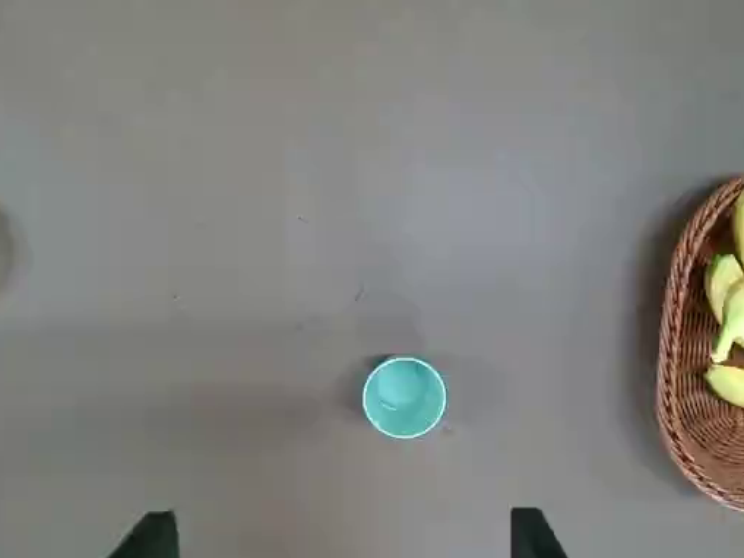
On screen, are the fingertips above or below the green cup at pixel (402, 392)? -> below
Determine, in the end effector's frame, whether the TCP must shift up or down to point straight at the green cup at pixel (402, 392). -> down
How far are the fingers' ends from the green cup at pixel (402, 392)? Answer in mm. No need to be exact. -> 447mm
